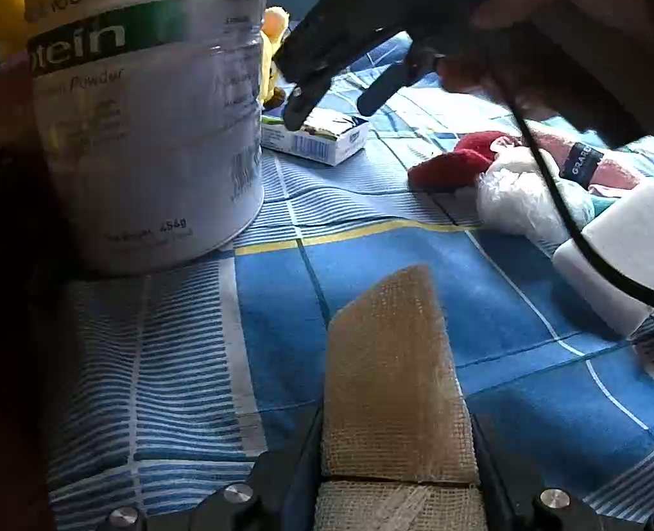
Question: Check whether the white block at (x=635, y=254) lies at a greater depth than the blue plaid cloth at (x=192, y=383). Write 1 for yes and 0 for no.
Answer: 1

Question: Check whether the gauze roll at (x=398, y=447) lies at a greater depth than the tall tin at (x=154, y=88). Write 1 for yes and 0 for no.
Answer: 0

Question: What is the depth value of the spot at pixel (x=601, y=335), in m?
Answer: 0.146

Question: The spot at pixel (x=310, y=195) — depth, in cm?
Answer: 23.3

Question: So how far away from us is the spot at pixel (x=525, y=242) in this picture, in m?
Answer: 0.206

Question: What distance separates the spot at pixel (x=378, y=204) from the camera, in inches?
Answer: 9.0

